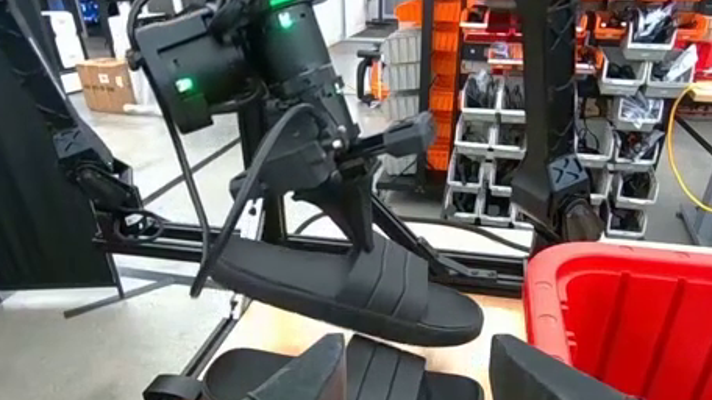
black slide pixel: (342, 288)
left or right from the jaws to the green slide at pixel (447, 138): not in view
